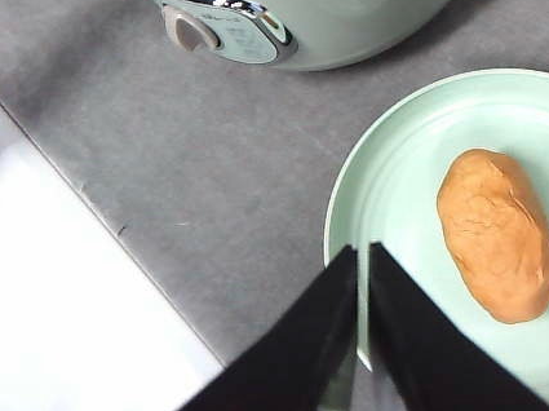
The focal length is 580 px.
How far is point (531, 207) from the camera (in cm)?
30.4
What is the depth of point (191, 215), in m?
0.42
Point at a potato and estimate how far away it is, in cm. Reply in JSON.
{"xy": [500, 244], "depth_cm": 29.5}
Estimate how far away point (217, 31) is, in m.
0.35
